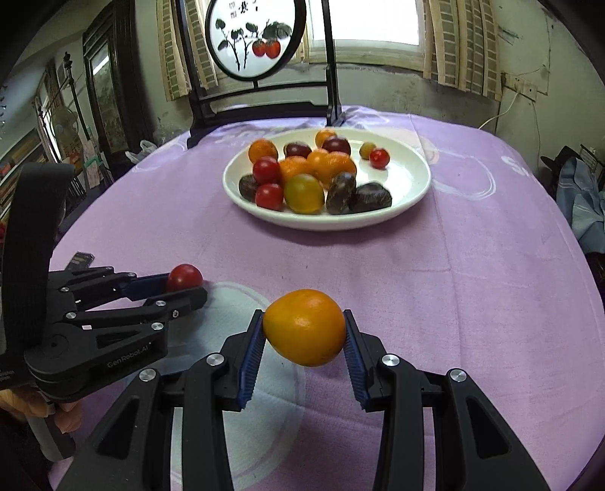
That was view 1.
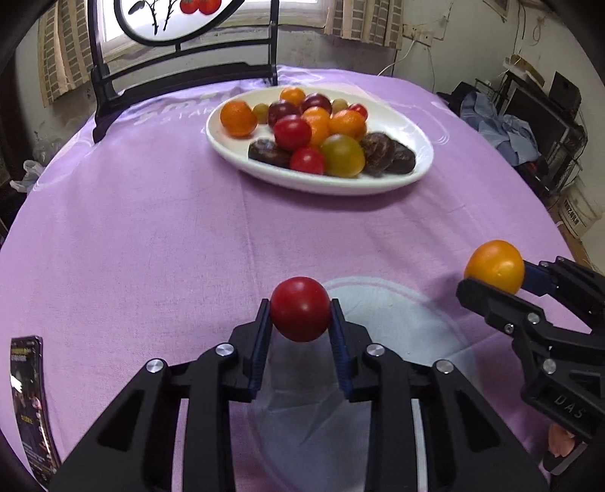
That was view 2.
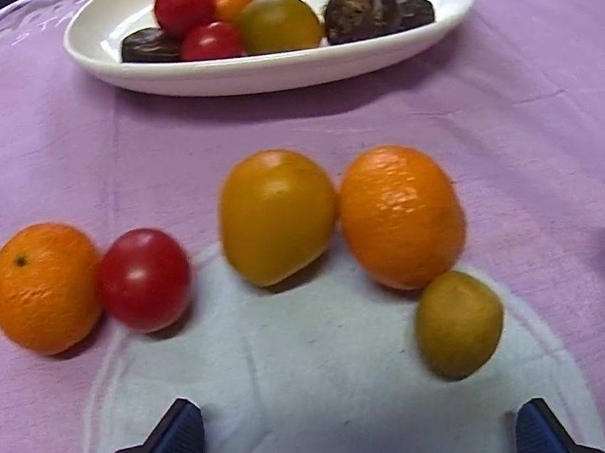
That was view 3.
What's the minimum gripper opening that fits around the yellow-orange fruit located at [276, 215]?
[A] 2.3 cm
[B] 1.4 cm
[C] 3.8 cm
[C]
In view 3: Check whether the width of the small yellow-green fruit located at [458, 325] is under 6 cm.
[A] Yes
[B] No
[A]
